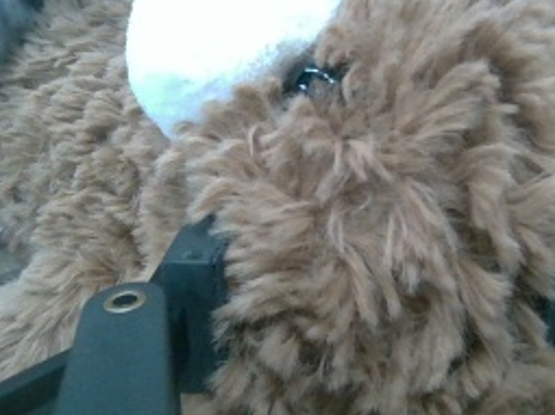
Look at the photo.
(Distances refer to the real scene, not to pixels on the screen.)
- spatial distance the spot at pixel x=284, y=409 to the spot at pixel x=499, y=246: 0.043 metres
- the spot at pixel x=242, y=33 z-depth: 0.086 metres
- the spot at pixel x=499, y=246 range from camera: 0.071 metres
- the spot at pixel x=318, y=281 camera distance: 0.075 metres
